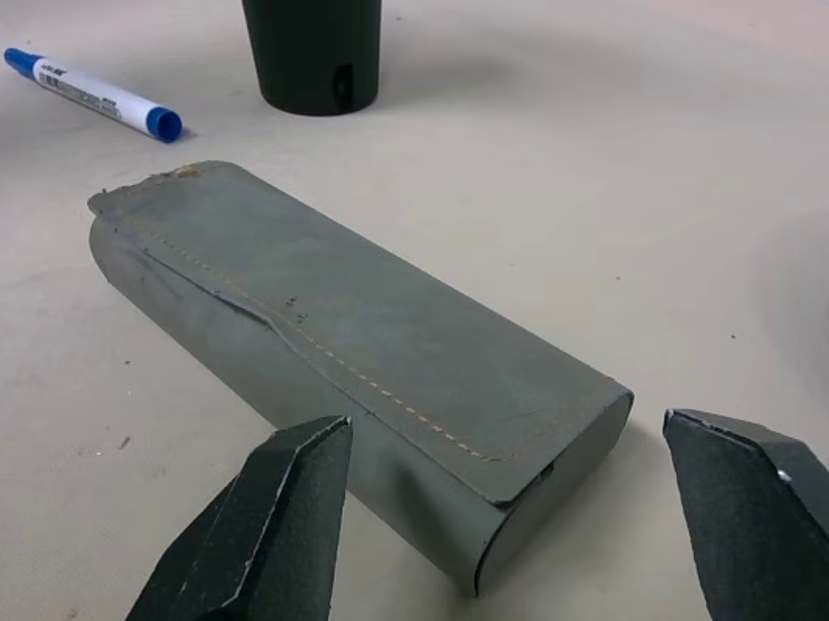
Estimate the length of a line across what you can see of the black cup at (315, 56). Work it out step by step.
Physical span: about 5.1 cm
Edges: (254, 56), (378, 56)
Span in pixels = 378 - 254 = 124 px
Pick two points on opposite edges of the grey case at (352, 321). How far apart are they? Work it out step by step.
Physical span: about 5.2 cm
Edges: (269, 419), (404, 262)
Span in pixels = sqrt((404 - 269)^2 + (419 - 262)^2) = 207 px
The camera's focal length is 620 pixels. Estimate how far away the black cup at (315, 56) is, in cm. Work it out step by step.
Distance from the camera = focal length * physical span / span in pixels = 620 * 5.1 / 124 = 25.5 cm
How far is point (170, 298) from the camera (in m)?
0.157
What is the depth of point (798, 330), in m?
0.178
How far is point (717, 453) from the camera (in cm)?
8.6
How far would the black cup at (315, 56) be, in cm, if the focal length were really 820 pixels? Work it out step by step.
Distance from the camera = focal length * physical span / span in pixels = 820 * 5.1 / 124 = 33.7 cm
